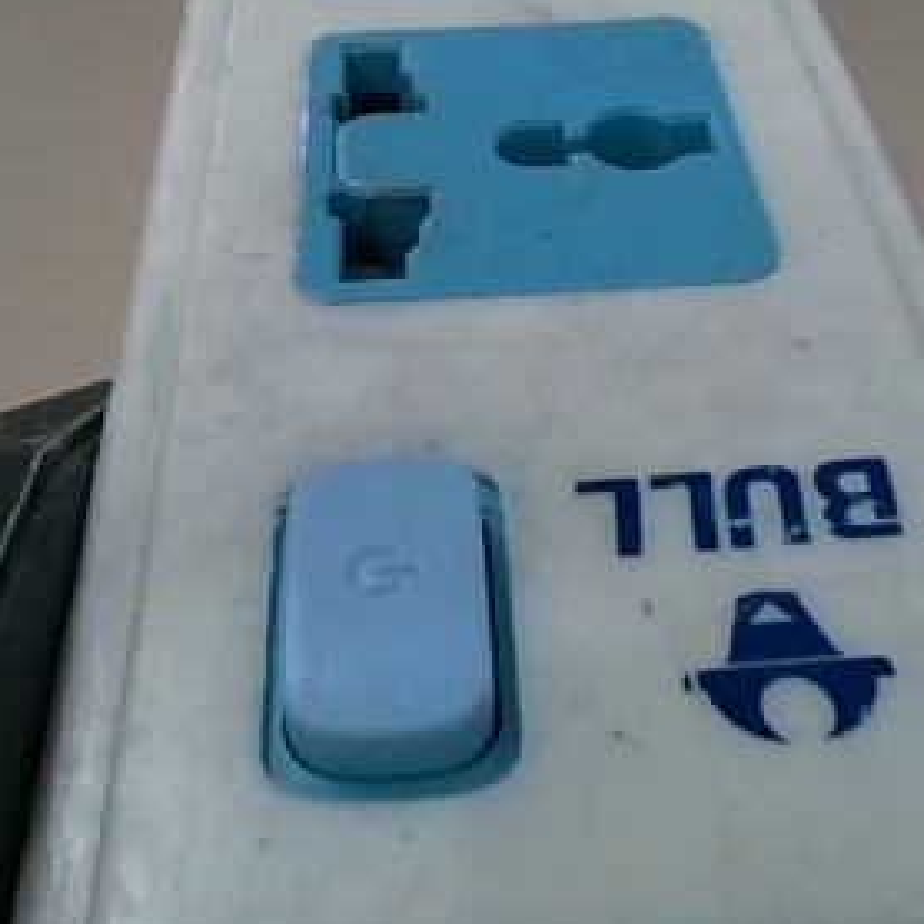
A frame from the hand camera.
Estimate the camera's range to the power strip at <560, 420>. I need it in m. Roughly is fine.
0.07 metres
